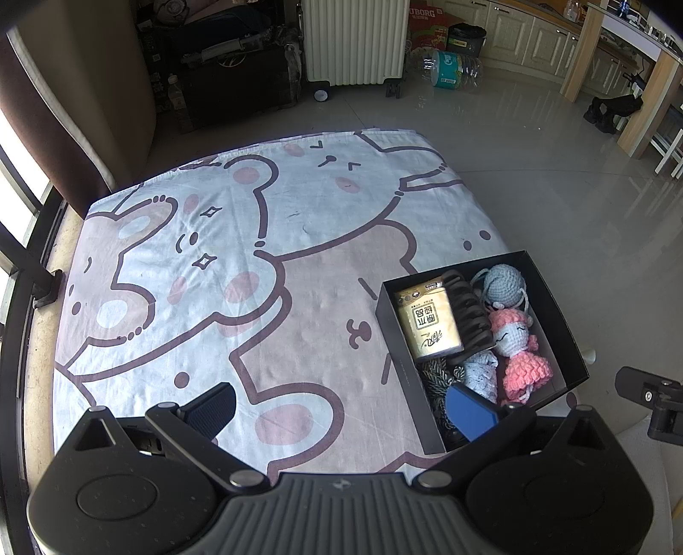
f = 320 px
What's the actual width across the tan packet? Use a full sentence.
The tan packet has a width of 52 mm.
how far is the pink crochet doll seen at <527, 370> from the black box seen at <558, 347> in real life
Use a full sentence.
As the crow flies, the black box seen at <558, 347> to the pink crochet doll seen at <527, 370> is 76 mm.
How far do you reckon the bear-print cloth seen at <243, 268> is from the tan packet seen at <425, 315>? Use a full sentence.
A straight line from the bear-print cloth seen at <243, 268> to the tan packet seen at <425, 315> would be 245 mm long.
